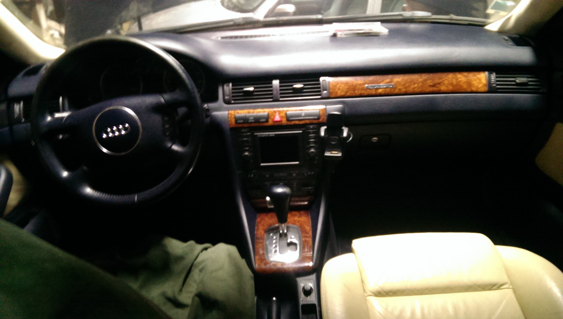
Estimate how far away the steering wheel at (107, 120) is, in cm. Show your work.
Edges: (31, 120), (204, 120)
True size ≈ 39.9 cm
Apparent size = 204 - 31 = 173 px
Focal length ≈ 420 px
Distance = focal length × true size / apparent size = 420 × 39.9 / 173 = 96.9 cm
